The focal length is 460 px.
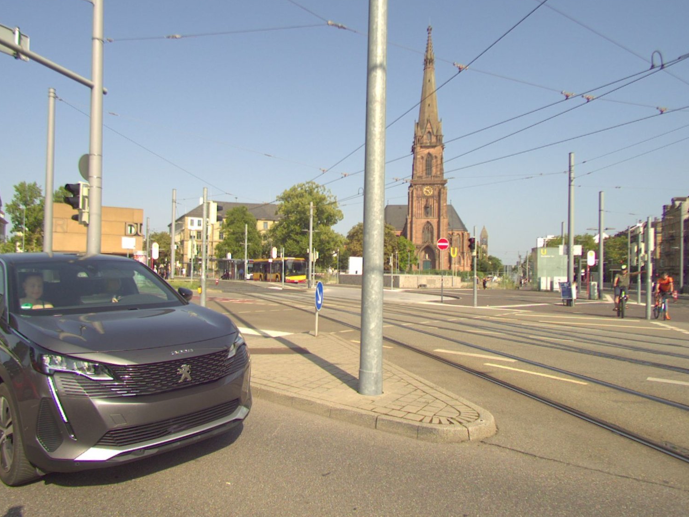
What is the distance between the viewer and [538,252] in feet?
155

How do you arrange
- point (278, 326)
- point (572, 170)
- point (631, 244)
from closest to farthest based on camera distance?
point (278, 326)
point (572, 170)
point (631, 244)

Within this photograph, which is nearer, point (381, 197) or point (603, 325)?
point (381, 197)

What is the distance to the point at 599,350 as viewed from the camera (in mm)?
9630

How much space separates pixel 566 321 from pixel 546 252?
3315cm

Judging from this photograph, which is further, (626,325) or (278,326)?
(626,325)

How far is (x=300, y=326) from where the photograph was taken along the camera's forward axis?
41.4ft

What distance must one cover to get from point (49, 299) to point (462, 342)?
7.97 metres

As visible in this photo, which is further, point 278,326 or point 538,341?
point 278,326

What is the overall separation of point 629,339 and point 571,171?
15.6 metres

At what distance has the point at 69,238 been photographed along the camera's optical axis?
145 feet

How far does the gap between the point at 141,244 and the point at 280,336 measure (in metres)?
42.7

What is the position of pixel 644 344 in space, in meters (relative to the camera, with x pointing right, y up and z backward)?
(6.59, -1.84, -10.92)

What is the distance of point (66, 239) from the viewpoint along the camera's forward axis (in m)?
44.0

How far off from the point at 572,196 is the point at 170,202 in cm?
2572

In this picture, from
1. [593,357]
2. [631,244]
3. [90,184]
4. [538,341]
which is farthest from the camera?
[631,244]

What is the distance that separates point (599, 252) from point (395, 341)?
2863 cm

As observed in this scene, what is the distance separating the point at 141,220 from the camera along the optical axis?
4763 cm

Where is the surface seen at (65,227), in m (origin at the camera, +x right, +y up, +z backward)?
(-28.19, 3.03, -44.04)

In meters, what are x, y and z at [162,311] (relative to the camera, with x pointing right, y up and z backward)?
(-1.64, -0.46, -4.00)

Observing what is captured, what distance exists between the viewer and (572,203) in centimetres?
2502

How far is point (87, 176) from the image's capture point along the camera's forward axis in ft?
31.3

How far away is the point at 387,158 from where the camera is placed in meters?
5.06
